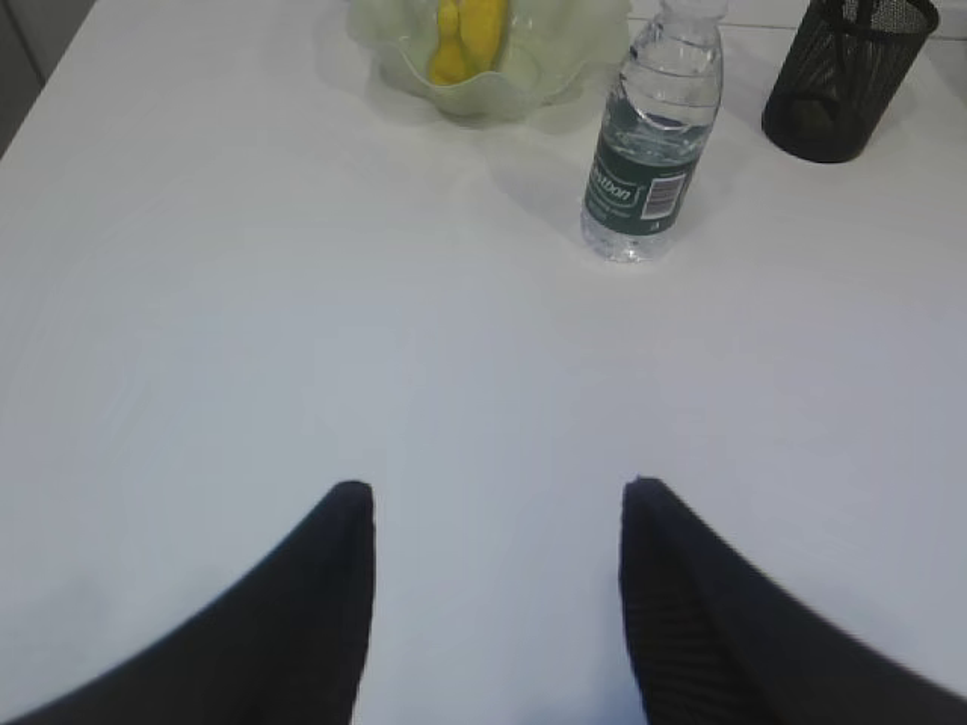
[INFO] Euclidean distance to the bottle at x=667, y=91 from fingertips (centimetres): 32.1
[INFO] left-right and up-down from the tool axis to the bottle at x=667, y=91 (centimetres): right 8.9, then up 5.4
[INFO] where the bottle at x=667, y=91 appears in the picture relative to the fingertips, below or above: above
